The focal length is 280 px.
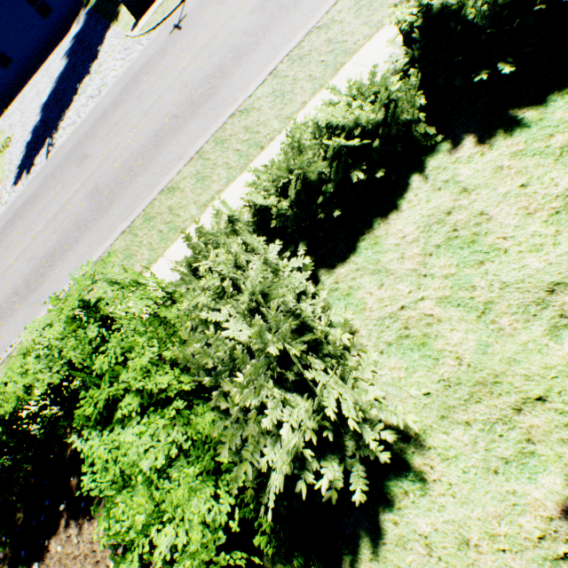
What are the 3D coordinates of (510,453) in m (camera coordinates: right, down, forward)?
(2.34, 1.74, 2.93)

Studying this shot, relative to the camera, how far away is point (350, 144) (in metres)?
4.28

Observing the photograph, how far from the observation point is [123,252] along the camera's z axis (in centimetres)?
736

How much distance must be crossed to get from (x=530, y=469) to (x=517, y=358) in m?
1.09

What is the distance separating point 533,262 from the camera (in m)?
3.39

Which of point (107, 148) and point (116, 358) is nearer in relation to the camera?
point (116, 358)

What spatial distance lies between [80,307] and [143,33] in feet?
47.8

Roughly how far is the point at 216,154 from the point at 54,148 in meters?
11.3

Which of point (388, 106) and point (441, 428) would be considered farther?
point (388, 106)

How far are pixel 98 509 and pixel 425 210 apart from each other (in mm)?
5462

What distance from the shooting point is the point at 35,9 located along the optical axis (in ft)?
70.0

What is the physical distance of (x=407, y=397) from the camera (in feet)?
11.5

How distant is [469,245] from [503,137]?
174 cm

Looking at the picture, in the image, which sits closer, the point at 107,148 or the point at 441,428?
the point at 441,428

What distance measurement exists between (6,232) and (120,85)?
7986mm

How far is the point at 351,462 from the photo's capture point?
2941mm

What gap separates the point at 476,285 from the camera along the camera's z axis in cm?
358

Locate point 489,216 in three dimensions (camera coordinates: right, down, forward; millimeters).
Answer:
(2738, -905, 3785)

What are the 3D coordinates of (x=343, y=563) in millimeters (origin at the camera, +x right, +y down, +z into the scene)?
(683, 3181, 3236)

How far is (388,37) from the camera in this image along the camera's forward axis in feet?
18.5

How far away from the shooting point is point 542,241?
342 centimetres

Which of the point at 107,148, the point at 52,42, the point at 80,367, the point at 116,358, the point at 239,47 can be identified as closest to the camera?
the point at 80,367

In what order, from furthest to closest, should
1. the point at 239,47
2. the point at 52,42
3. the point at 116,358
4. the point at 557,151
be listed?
the point at 52,42 → the point at 239,47 → the point at 116,358 → the point at 557,151
